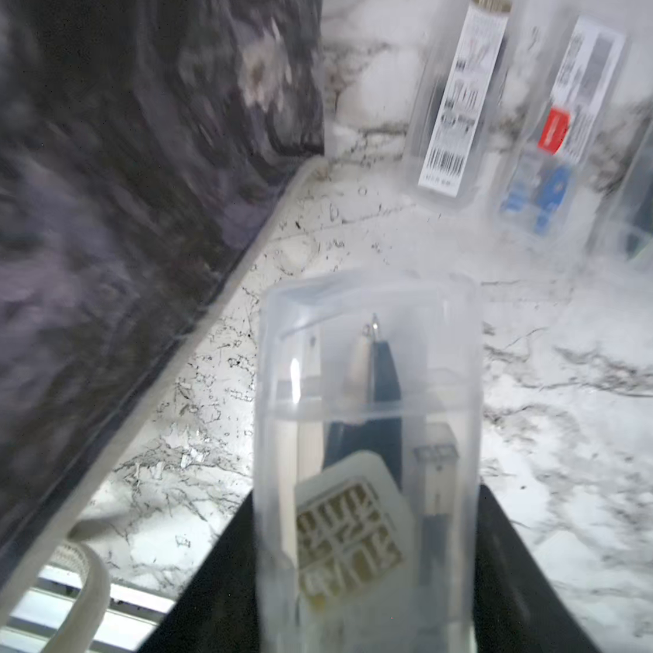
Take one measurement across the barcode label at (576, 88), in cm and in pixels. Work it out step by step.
Real span ≈ 3.4 cm
Opposite edges: (555, 81), (604, 99)
Span in pixels = √((604 - 555)² + (99 - 81)²) = 52 px
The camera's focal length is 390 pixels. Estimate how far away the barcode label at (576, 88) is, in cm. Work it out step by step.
Distance from the camera = focal length × real span / span in pixels = 390 × 3.4 / 52 = 25.5 cm
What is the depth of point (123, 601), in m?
0.257
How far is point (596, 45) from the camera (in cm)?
25.2
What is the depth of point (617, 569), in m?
0.258
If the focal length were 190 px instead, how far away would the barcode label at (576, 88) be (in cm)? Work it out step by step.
Distance from the camera = focal length × real span / span in pixels = 190 × 3.4 / 52 = 12.4 cm
